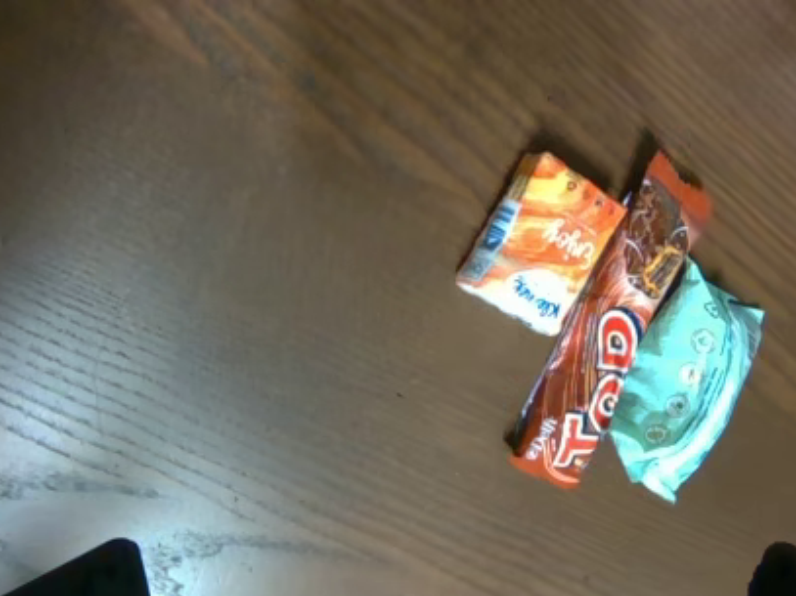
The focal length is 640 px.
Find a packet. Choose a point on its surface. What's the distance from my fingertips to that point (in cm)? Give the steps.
Where the fingertips would meet: pixel (438, 578), depth ≈ 9.5 cm
Packet: pixel (568, 411), depth ≈ 33.3 cm
Forward = object depth - fingertip depth = 33.3 - 9.5 = 23.8 cm
Right of the fingertips ≈ 6.5 cm
Down from the fingertips ≈ -0.4 cm
Total distance = √(forward² + right² + down²) = √(23.8² + 6.5² + (-0.4)²) = 24.7 cm
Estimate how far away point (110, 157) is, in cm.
26.1
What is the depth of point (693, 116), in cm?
33.5
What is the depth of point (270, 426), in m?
0.308
